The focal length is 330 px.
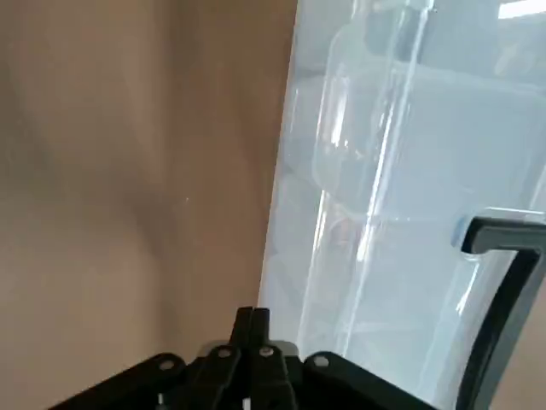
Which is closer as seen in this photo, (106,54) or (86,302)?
(106,54)

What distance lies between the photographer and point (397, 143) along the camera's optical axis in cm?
22.7

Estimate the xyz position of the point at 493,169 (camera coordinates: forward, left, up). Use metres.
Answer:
(0.251, -0.168, 0.028)

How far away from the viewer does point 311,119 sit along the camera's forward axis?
0.208 m

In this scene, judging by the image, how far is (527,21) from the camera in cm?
22.2

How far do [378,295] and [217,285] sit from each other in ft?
0.413

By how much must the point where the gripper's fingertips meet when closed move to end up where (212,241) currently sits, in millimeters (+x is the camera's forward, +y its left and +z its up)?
(64, 33, 31)

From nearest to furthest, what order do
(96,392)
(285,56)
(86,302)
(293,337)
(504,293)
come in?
(96,392) < (504,293) < (285,56) < (86,302) < (293,337)

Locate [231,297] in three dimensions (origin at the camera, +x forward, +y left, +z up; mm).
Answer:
(238, 31, -66)

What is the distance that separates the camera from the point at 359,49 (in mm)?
201

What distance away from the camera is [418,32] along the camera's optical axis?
0.207m

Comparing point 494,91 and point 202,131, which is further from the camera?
point 494,91

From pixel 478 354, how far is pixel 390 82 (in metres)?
0.163

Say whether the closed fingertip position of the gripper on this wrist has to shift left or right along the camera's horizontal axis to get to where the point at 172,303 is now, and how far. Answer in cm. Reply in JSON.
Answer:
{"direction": "left", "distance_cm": 6.2}

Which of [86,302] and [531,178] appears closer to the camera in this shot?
[86,302]

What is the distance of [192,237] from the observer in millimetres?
215

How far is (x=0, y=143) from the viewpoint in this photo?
17.3 cm

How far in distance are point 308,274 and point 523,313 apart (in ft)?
0.408

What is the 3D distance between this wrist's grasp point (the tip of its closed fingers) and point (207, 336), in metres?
0.106

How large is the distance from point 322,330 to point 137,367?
17.2 cm

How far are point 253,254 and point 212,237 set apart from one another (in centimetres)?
3.2

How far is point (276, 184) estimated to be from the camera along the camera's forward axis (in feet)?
0.712

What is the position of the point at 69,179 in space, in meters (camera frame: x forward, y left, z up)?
(0.186, 0.116, 0.015)

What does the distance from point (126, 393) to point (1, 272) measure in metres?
0.161

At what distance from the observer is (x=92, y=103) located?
0.580 ft

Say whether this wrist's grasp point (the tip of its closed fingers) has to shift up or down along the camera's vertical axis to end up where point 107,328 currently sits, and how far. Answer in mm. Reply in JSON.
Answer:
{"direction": "down", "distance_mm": 28}

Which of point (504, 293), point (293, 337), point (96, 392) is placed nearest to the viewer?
point (96, 392)
